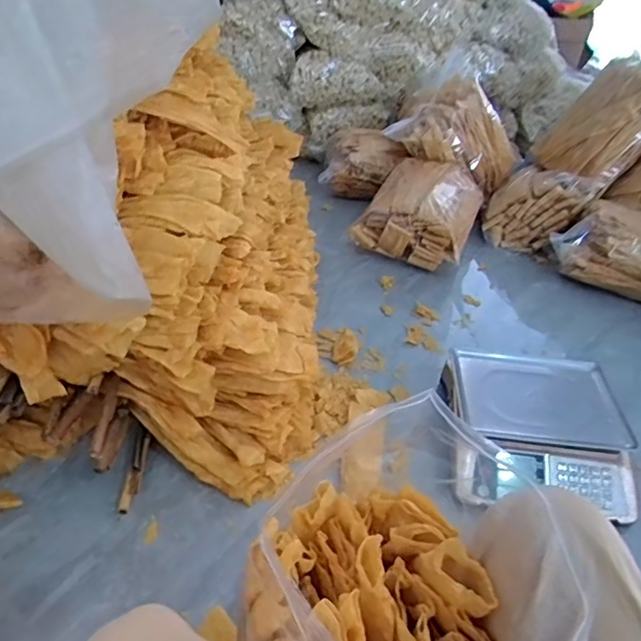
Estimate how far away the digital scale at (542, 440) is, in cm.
101.4
